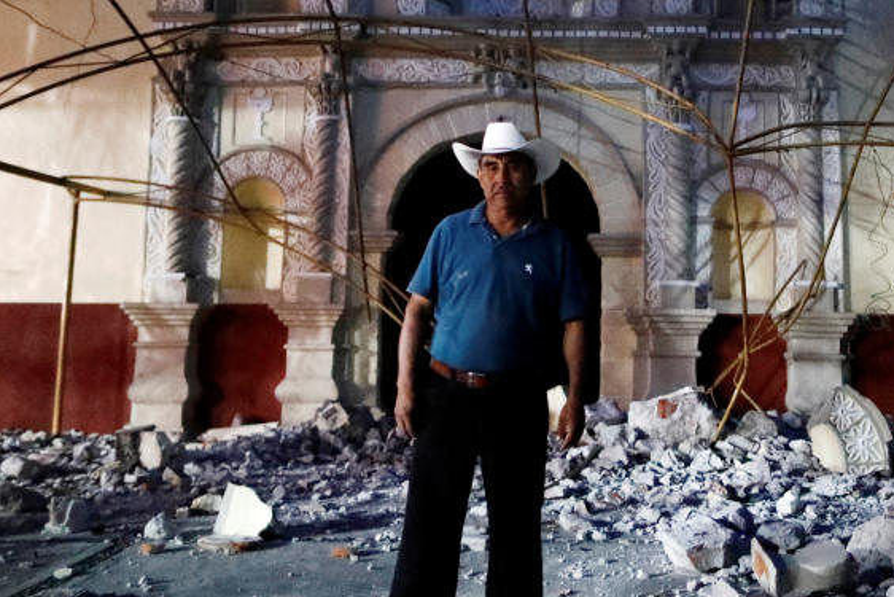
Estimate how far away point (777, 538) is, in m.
4.855
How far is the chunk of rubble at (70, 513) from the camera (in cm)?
553.1
